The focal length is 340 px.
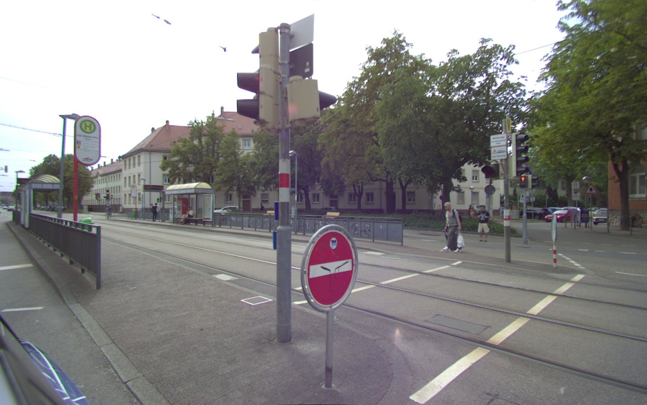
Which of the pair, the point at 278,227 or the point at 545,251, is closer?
the point at 545,251

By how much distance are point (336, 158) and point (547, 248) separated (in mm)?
18046

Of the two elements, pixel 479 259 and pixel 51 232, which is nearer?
pixel 479 259

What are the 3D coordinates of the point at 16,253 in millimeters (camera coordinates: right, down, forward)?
(-8917, 1488, 9926)

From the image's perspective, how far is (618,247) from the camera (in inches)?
501

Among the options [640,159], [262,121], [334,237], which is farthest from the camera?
[640,159]

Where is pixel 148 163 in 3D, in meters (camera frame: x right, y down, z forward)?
(-27.29, -5.85, 54.08)

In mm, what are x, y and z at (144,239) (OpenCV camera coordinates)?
(-7518, 1579, 14517)

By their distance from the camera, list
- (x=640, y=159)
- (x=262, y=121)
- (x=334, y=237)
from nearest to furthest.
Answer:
(x=262, y=121) < (x=334, y=237) < (x=640, y=159)

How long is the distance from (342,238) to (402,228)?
8.14 ft

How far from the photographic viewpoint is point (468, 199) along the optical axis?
4696 centimetres

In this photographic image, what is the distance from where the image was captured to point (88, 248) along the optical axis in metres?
6.08

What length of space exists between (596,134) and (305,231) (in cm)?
2088

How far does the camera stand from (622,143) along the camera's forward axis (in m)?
21.6

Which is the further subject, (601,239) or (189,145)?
(189,145)

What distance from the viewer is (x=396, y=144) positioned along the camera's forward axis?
20545 mm

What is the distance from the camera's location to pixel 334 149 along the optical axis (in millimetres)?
31658

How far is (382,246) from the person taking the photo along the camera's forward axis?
11.1 meters

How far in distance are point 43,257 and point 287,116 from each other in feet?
26.8

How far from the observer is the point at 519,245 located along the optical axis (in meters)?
14.2

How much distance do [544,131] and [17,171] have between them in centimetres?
4267

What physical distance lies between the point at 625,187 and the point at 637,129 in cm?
638

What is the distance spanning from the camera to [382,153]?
25.9 m
